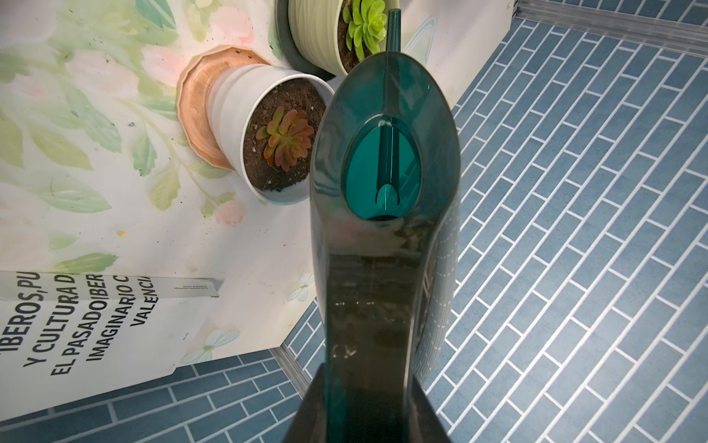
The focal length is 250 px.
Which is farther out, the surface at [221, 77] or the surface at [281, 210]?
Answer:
The surface at [281, 210]
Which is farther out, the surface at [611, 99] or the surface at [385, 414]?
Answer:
The surface at [611, 99]
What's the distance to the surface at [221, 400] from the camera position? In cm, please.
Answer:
~53.5 cm
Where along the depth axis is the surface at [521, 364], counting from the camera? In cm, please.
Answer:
~55.2 cm
